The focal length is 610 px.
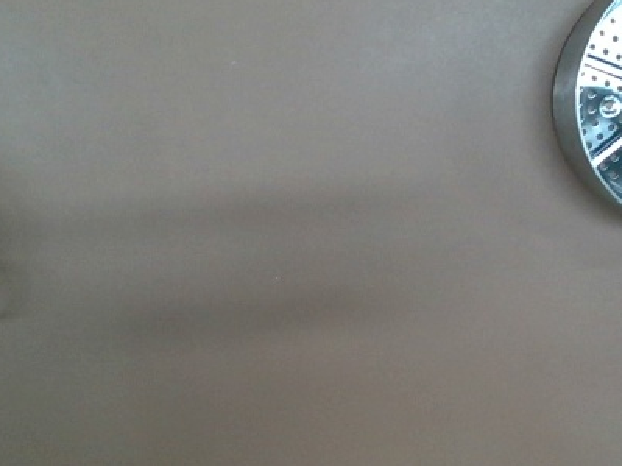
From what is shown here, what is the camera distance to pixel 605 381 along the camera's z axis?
60.3cm

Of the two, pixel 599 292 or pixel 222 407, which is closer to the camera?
pixel 599 292

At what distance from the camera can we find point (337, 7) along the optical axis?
56.6 cm

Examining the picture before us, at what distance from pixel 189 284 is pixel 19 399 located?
241 mm

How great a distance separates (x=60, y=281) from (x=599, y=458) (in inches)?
24.06

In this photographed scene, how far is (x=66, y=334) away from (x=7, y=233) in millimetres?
120

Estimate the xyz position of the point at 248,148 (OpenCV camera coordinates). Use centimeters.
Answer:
(-5.9, -8.1, 60.4)

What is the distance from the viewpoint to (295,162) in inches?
23.64

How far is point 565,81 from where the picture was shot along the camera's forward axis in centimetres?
51.4

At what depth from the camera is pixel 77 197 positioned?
63.8 centimetres

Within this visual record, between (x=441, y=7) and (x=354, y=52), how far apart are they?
0.295 ft

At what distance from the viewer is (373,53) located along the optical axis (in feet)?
1.868

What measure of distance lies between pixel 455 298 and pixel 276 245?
19.1 centimetres

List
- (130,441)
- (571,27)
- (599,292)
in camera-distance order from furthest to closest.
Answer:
(130,441)
(599,292)
(571,27)

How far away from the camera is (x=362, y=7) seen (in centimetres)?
56.2

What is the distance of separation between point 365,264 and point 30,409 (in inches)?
16.07

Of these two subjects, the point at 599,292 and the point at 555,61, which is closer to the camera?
the point at 555,61

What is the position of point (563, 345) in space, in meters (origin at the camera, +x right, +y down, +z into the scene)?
(0.265, 0.118, 0.601)

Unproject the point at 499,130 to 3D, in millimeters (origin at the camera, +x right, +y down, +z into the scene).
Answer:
(181, -99, 567)

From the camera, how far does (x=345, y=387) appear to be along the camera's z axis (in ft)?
2.108

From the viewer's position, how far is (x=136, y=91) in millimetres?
608

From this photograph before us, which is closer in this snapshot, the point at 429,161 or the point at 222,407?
the point at 429,161

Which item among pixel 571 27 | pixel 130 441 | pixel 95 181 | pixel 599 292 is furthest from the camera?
pixel 130 441
